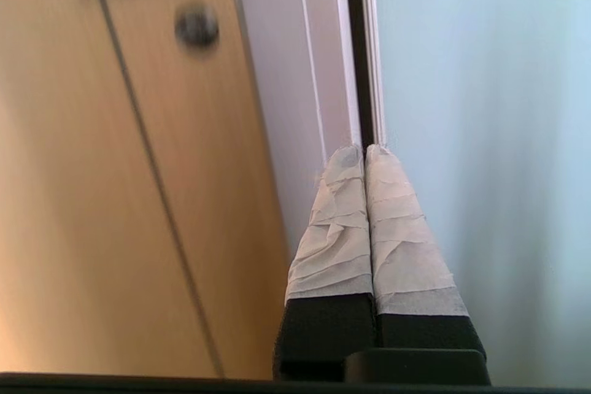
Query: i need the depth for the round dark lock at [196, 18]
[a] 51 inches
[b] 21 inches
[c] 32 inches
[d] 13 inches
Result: [b] 21 inches
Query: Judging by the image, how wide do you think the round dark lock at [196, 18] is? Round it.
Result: 2 inches
